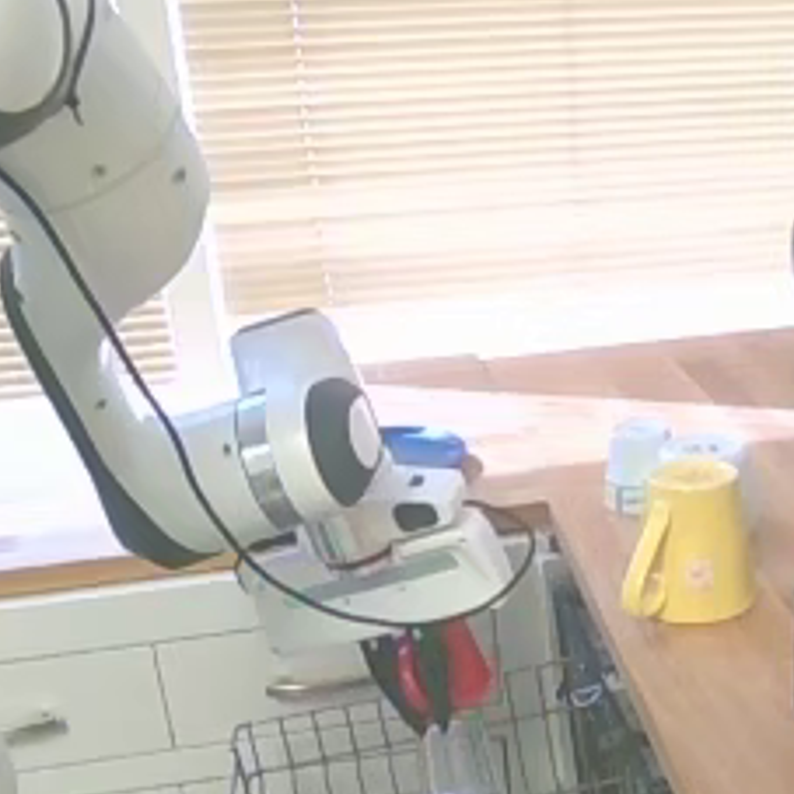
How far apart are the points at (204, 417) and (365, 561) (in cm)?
17.7
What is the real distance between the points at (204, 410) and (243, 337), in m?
0.07
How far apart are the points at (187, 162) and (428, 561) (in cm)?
38.9
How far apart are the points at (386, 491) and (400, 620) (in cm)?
11.1
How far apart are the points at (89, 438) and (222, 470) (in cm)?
8.3
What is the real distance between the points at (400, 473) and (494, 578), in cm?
10.7
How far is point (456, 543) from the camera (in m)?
1.02
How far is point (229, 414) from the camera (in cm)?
89.5
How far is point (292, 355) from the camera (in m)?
0.93
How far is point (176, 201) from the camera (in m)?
0.72
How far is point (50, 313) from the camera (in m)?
0.76
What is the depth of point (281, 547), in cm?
105.4
